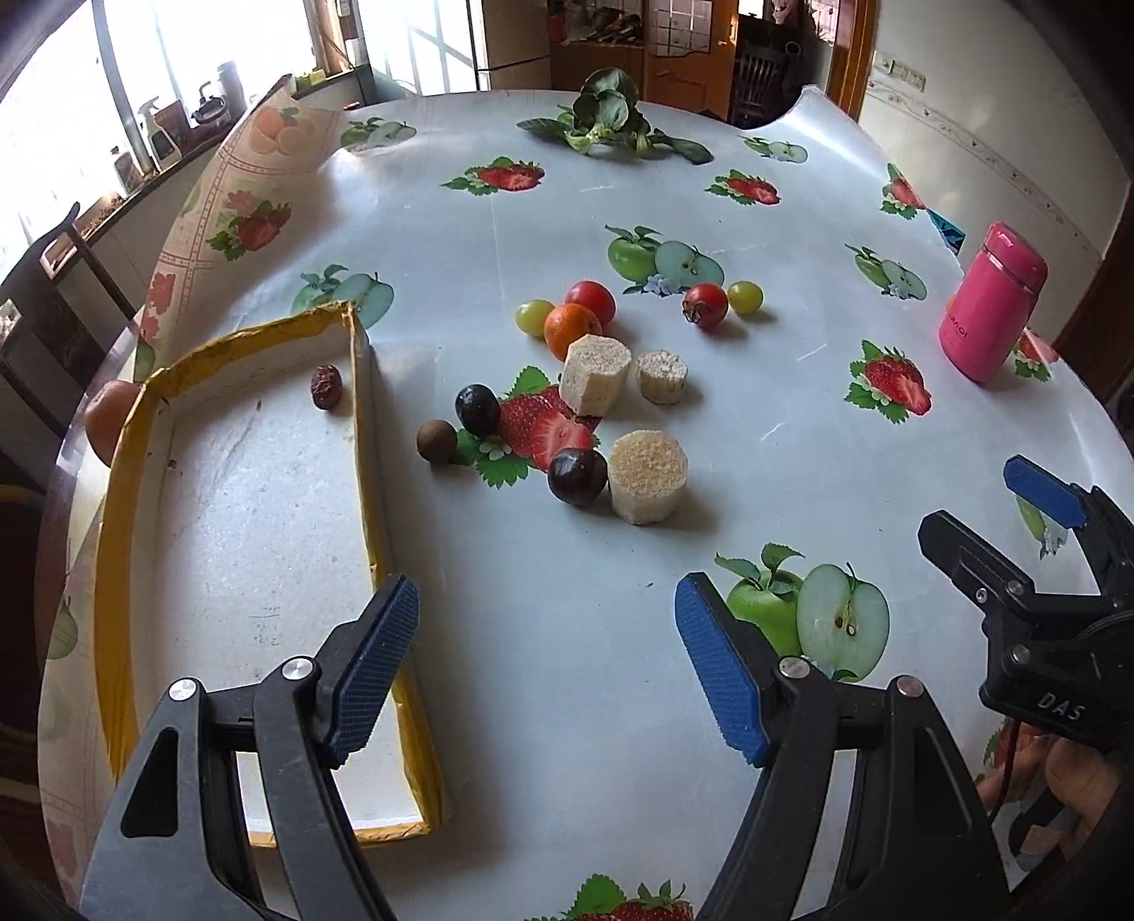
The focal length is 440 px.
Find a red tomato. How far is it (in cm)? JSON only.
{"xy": [590, 302], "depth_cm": 25.6}
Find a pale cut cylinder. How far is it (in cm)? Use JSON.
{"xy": [649, 477], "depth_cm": 18.6}
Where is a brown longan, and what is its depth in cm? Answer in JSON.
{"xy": [436, 441], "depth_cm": 21.6}
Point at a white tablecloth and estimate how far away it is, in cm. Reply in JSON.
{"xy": [568, 638], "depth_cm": 17.8}
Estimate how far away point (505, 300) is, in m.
0.288
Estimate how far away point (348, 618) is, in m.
0.183
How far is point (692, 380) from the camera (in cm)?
25.0
